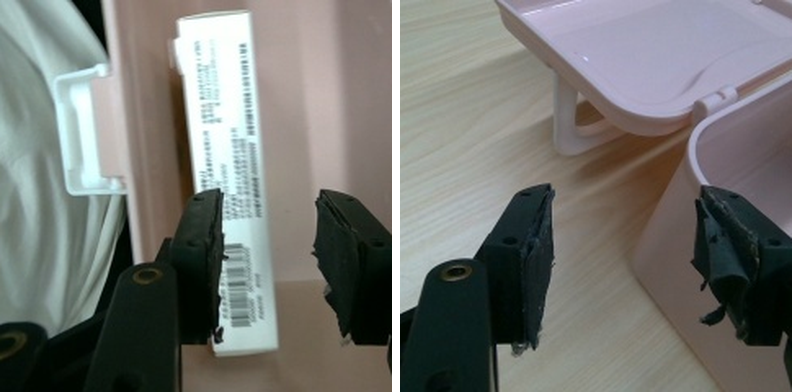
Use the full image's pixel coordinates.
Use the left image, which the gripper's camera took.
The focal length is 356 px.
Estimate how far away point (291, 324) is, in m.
0.191
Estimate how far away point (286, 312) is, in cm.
20.2
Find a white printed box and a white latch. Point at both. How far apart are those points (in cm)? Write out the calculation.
White printed box: at (226, 154), depth ≈ 14.3 cm
White latch: at (84, 130), depth ≈ 13.7 cm
Difference across the image ≈ 5.6 cm
Depth difference = 14.3 − 13.7 = 0.6 cm
Total distance = √(difference across the image² + depth difference²) = √(5.6² + 0.6²) = 5.6 cm
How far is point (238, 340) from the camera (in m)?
0.154
